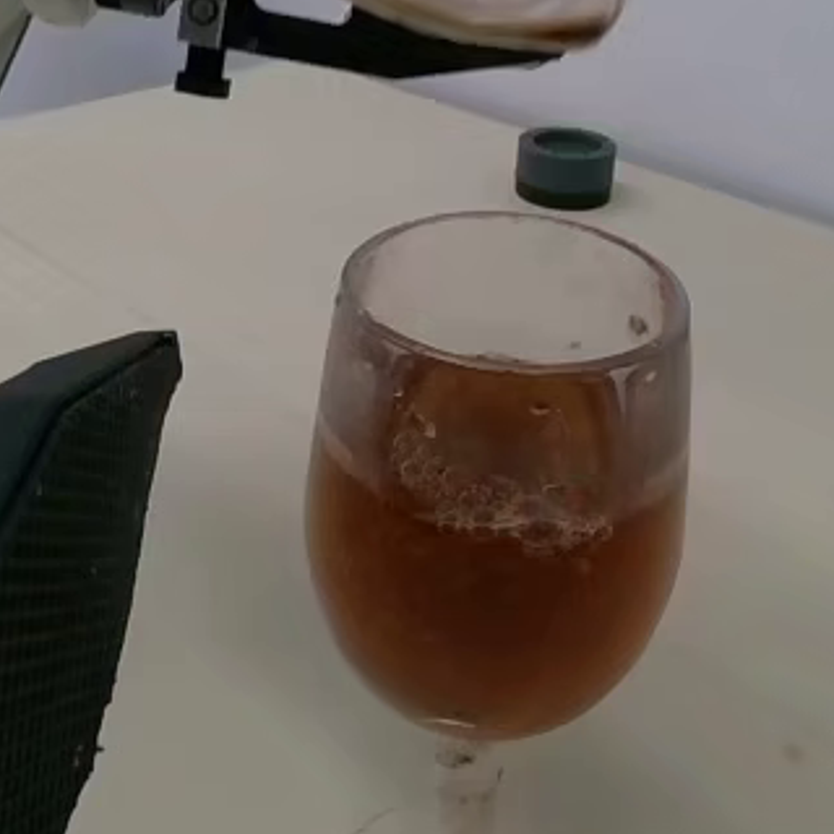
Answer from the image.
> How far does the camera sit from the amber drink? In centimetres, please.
16.0 centimetres
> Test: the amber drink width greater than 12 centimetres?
no
